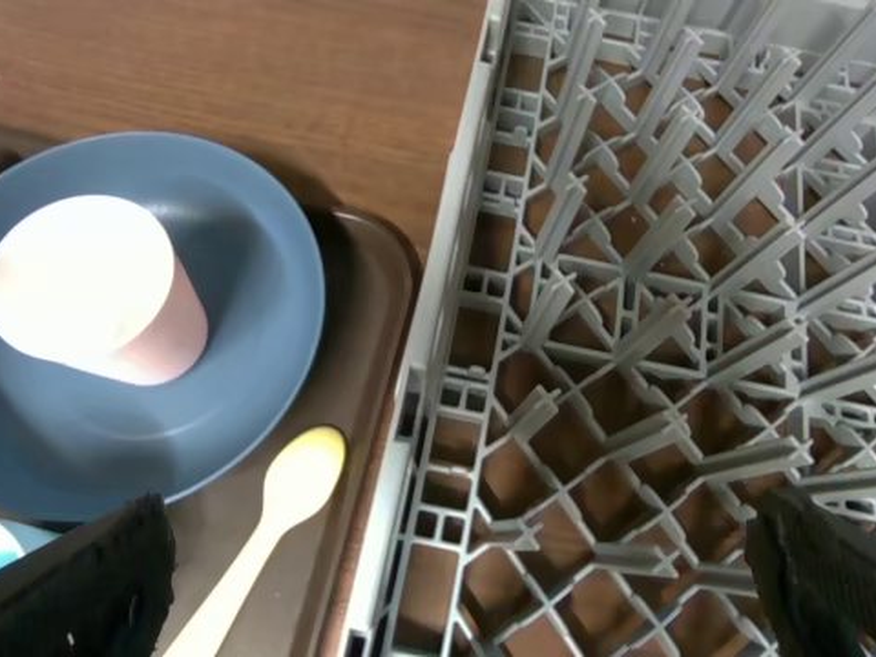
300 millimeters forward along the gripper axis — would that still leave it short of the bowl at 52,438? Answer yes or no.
no
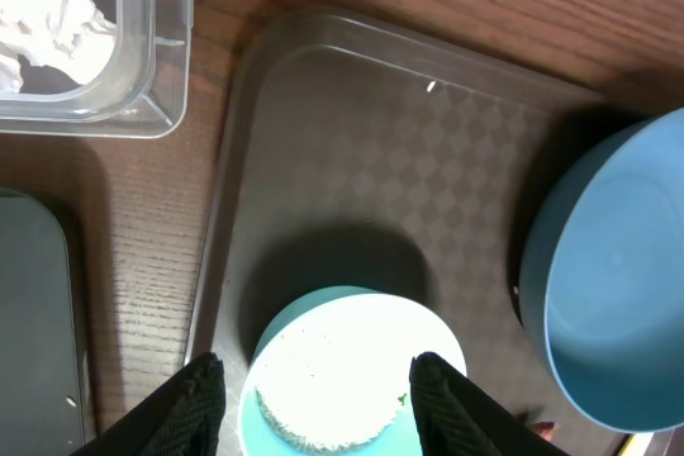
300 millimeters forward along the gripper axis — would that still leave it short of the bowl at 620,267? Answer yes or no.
no
